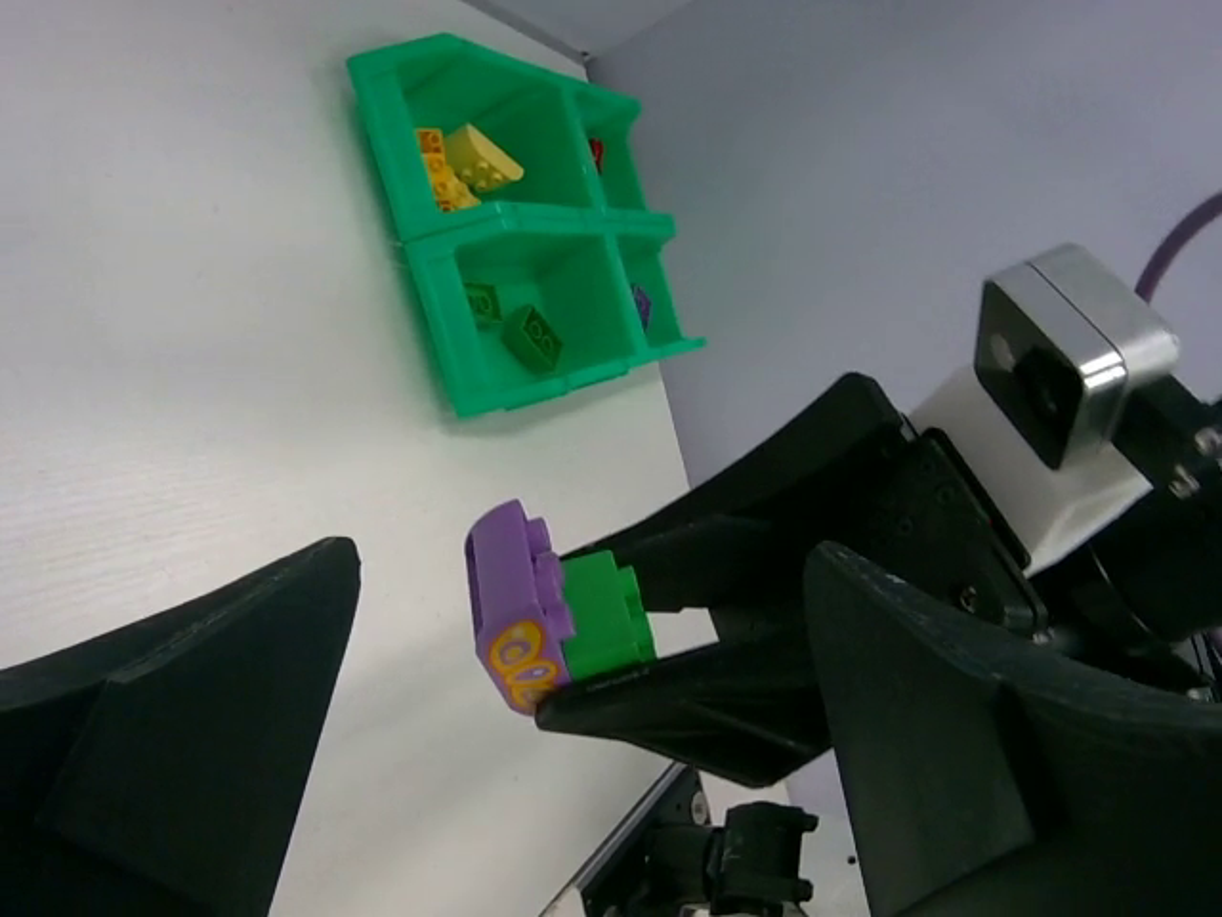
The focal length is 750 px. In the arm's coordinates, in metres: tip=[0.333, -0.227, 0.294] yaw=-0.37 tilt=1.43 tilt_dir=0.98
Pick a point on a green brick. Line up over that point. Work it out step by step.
Green brick: at (613, 639)
Spot straight below the gripper: (7, 667)
Offset right in the image ≈ 0.045 m
Offset up in the image ≈ -0.007 m (as if seen from straight overhead; perspective puts the point's pixel above the landing spot)
Image right, in the arm's axes = (cos(yaw), sin(yaw)) = (cos(-0.37), sin(-0.37)) = (0.932, -0.362)
Image up, in the arm's axes = (-sin(yaw), cos(yaw)) = (0.362, 0.932)
Move = offset right × image right + offset up × image up = 0.045 × (0.932, -0.362) + (-0.007) × (0.362, 0.932) = (0.039, -0.023) m
Goal = tip + move = (0.333, -0.227) + (0.039, -0.023) = (0.372, -0.250) m
Length of the move = √(0.039² + (-0.023)²) = 0.045 m
Lined up before moving (within 0.02 m)? 0.045 ≥ 0.02, so no
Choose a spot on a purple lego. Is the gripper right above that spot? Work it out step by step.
Purple lego: at (516, 577)
Spot straight below the gripper: (7, 667)
Offset right in the image ≈ 0.011 m
Offset up in the image ≈ 0.001 m
Image right, in the arm's axes = (cos(yaw), sin(yaw)) = (cos(-0.37), sin(-0.37)) = (0.932, -0.362)
Image up, in the arm's axes = (-sin(yaw), cos(yaw)) = (0.362, 0.932)
Move = offset right × image right + offset up × image up = 0.011 × (0.932, -0.362) + 0.001 × (0.362, 0.932) = (0.011, -0.003) m
Goal = tip + move = (0.333, -0.227) + (0.011, -0.003) = (0.344, -0.230) m
Length of the move = √(0.011² + (-0.003)²) = 0.011 m
Lined up (within 0.02 m)? 0.011 < 0.02, so yes
